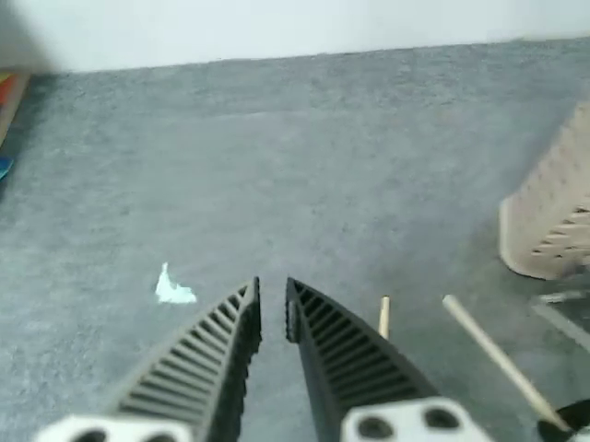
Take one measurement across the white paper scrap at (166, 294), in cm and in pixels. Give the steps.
Physical span ≈ 2.1 cm
Edges: (160, 301), (178, 283)
Span in the image = √((178 - 160)² + (301 - 283)²) = 25 px
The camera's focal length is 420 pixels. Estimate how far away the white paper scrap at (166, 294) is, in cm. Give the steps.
Distance = focal length · physical span / span in the image = 420 · 2.1 / 25 = 35.3 cm
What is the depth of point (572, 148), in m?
0.253
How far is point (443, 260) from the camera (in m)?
0.347
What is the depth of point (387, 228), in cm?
36.4
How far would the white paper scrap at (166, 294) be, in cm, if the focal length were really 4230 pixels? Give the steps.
Distance = focal length · physical span / span in the image = 4230 · 2.1 / 25 = 355.3 cm
